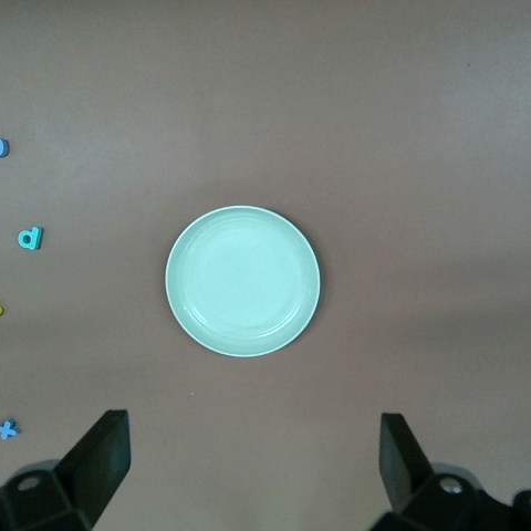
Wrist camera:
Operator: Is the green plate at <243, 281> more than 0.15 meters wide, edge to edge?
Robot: Yes.
